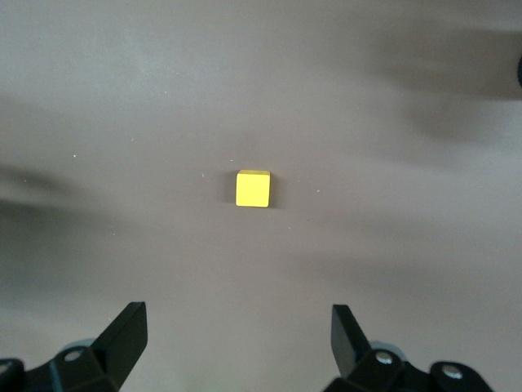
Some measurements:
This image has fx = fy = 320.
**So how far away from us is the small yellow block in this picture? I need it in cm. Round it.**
48 centimeters

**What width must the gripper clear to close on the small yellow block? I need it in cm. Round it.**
5 centimeters

